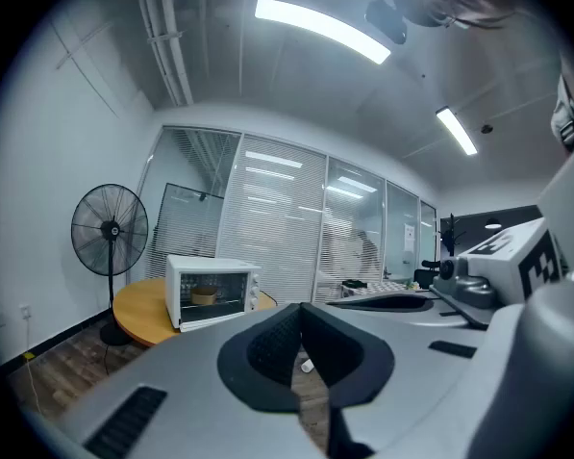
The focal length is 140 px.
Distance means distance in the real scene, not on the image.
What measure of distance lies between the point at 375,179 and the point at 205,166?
2310 millimetres

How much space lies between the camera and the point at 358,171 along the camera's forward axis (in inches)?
72.89

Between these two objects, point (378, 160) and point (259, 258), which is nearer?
point (259, 258)

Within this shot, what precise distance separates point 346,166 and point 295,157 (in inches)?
29.14

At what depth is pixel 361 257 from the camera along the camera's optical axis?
69.12 inches

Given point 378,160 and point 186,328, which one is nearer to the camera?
point 186,328

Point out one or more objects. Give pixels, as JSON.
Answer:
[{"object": "container", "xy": [205, 294]}]

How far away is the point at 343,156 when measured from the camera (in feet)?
5.92

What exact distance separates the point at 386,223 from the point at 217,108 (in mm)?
2817

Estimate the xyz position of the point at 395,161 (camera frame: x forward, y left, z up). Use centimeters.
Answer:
(209.3, -197.1, 125.8)

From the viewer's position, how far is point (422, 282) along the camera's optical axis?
5.773 ft

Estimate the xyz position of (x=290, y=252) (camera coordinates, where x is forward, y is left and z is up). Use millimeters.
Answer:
(1539, -40, -248)

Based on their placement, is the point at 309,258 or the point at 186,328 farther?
the point at 309,258

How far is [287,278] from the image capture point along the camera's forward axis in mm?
1512

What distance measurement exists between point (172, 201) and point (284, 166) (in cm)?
128.3

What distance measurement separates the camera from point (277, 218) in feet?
5.02

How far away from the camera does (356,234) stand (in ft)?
5.76

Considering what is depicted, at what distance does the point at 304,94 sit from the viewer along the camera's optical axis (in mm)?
1666
